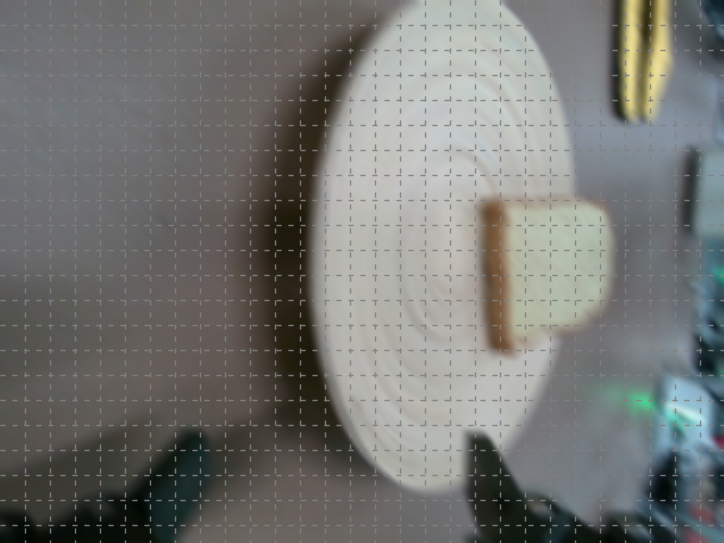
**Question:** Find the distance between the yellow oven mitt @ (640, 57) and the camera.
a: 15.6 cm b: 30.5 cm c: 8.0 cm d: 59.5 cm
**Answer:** d

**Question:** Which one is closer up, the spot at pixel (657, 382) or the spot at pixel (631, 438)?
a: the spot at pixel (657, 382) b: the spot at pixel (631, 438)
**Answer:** b

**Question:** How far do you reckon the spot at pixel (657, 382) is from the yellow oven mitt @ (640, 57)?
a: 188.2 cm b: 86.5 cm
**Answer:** b

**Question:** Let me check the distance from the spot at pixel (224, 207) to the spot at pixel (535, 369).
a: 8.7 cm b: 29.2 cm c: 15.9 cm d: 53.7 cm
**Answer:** b

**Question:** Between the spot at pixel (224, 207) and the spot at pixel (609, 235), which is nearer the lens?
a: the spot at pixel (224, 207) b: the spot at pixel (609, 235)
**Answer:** a

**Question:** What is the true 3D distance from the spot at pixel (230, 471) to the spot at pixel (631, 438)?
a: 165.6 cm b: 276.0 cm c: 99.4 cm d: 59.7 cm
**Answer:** c

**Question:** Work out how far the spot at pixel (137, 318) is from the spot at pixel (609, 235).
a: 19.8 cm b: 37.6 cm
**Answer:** b

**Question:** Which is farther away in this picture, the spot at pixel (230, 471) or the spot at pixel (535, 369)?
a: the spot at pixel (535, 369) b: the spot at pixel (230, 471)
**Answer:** a

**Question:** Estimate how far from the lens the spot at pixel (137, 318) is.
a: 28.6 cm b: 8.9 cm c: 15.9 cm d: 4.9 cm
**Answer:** c

